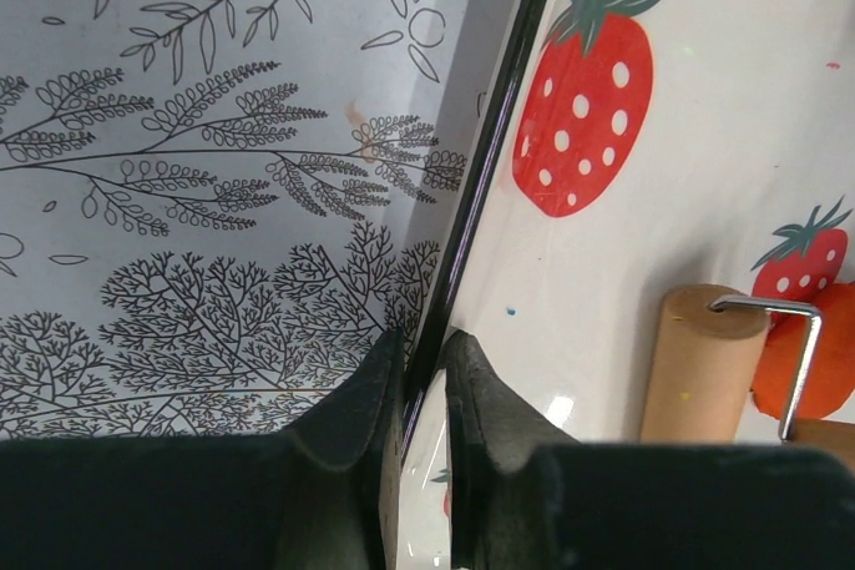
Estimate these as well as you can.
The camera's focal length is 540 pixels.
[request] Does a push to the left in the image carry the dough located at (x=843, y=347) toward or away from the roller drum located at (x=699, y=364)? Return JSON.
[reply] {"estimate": "toward"}
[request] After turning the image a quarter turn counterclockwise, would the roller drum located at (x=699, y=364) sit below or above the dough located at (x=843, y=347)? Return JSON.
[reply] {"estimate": "below"}
